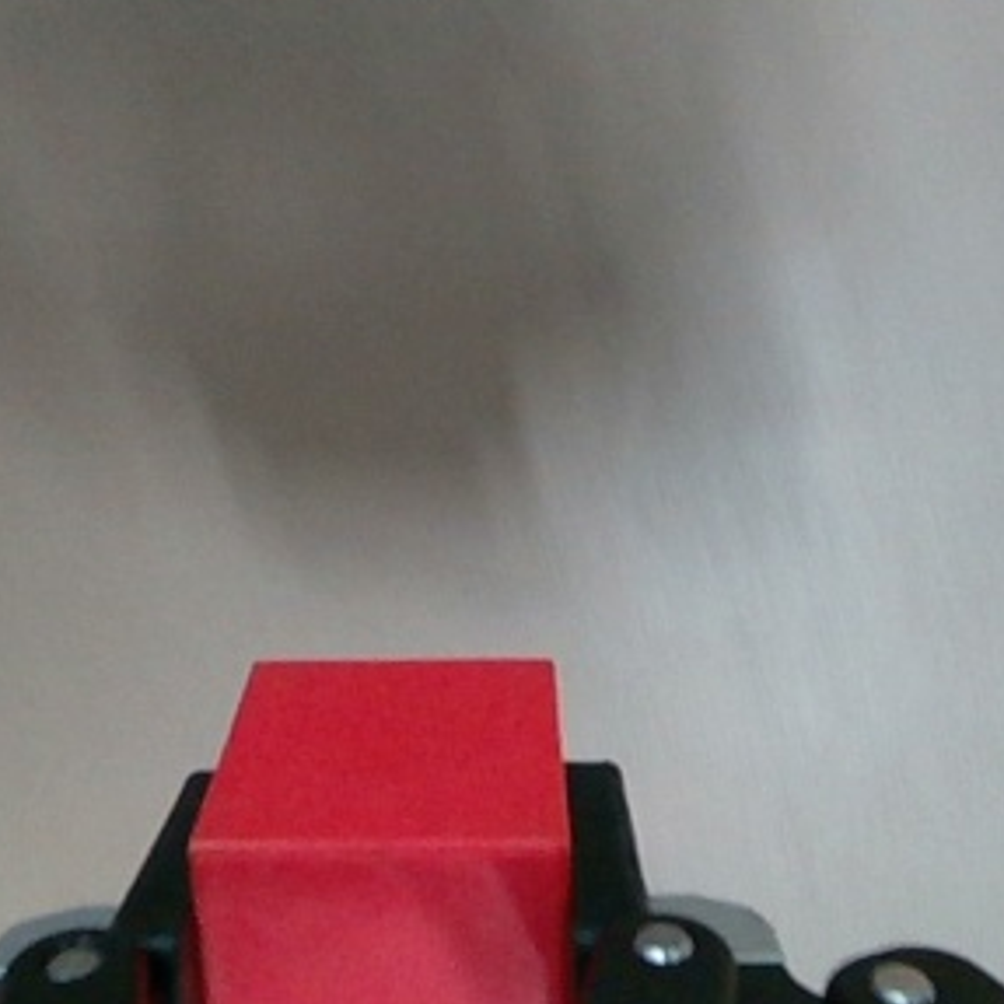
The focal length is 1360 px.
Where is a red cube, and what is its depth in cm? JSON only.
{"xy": [383, 946], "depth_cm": 12.5}
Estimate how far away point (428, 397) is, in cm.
22.8
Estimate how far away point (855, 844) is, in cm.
23.6
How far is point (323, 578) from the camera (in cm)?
23.4
